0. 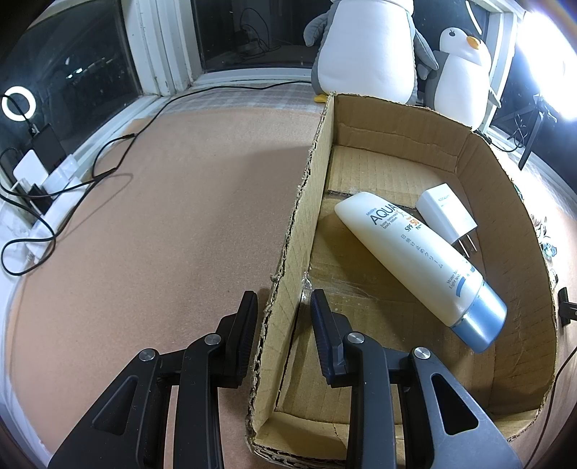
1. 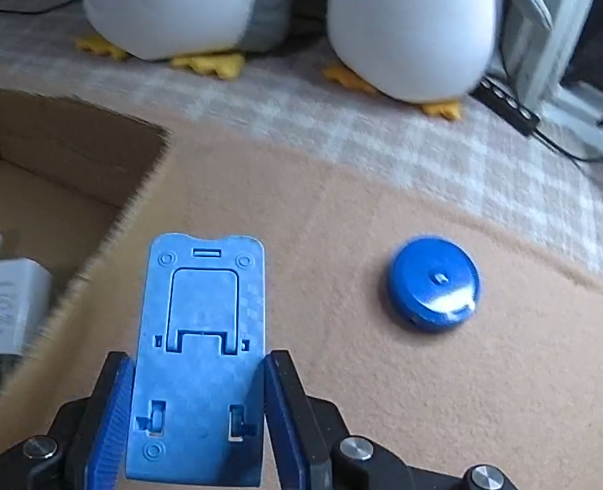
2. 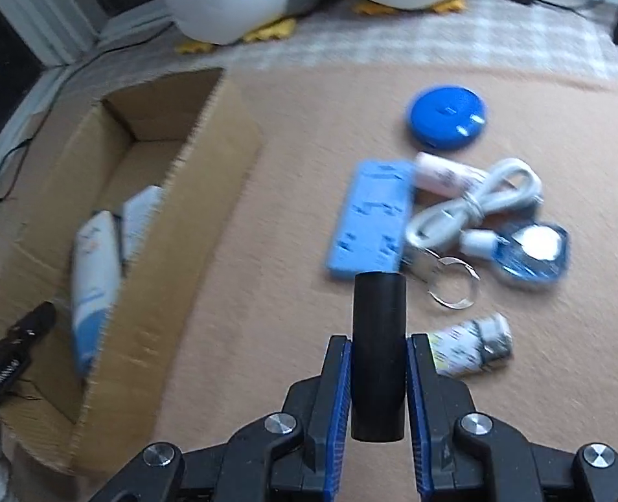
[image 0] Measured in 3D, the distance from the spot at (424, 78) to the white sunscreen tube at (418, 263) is 14.0 inches.
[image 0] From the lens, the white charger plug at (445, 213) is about 5.3 inches away.
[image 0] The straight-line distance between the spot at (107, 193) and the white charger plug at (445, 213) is 13.7 inches.
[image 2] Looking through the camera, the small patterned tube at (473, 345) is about 6.6 inches away.
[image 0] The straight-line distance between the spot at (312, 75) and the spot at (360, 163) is 8.8 inches.
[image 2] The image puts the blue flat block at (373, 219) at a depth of 8.7 inches.
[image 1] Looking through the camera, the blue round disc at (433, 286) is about 8.4 inches away.
